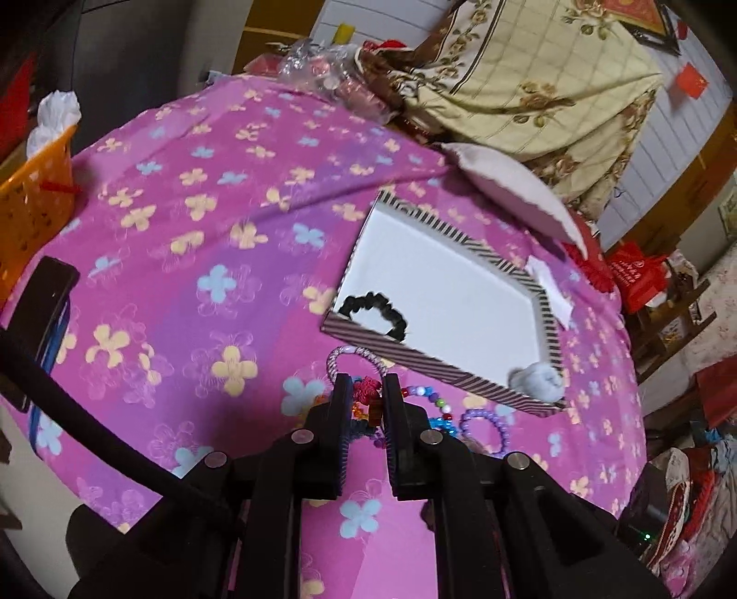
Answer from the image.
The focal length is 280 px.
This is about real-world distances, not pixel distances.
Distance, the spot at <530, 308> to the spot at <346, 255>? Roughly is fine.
About 0.34 meters.
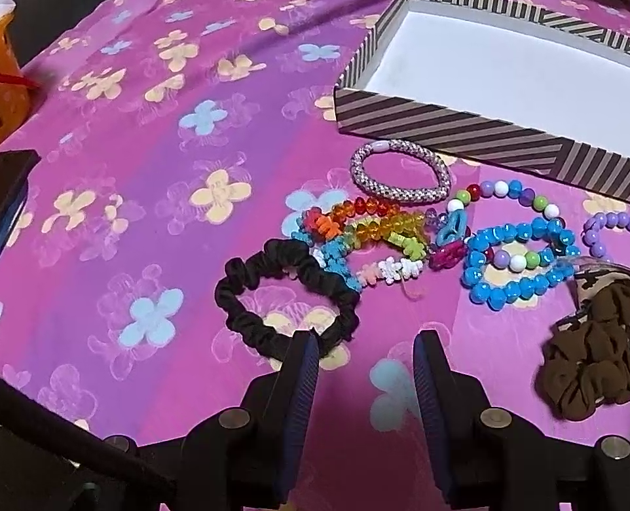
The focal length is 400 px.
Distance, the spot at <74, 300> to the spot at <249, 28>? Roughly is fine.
About 0.30 meters.
